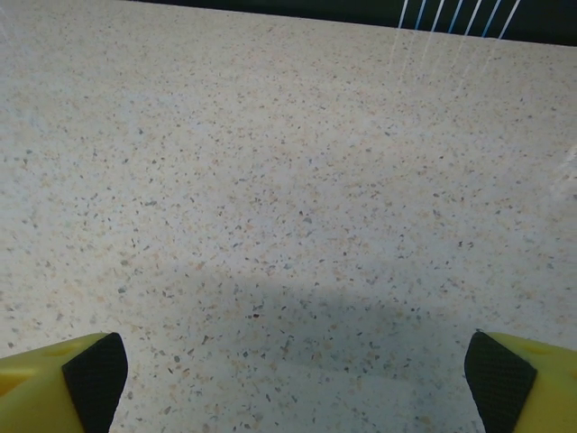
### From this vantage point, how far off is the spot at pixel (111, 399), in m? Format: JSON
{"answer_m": 0.089}

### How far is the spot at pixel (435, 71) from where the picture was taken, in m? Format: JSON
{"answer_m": 0.335}

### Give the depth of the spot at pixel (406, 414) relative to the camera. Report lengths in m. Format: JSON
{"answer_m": 0.159}

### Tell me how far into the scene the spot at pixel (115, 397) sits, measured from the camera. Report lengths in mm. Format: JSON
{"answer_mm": 90}

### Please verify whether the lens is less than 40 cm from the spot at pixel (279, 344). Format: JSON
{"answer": true}

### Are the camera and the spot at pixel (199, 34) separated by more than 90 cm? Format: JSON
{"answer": false}

